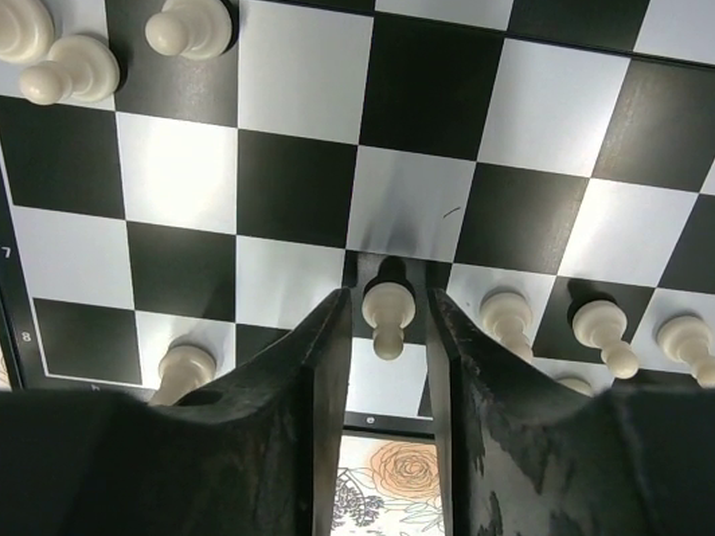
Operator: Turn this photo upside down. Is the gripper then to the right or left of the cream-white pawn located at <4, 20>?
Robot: left
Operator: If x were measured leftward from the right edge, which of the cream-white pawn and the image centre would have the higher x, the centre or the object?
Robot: the object
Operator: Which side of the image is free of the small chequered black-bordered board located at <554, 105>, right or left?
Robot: left
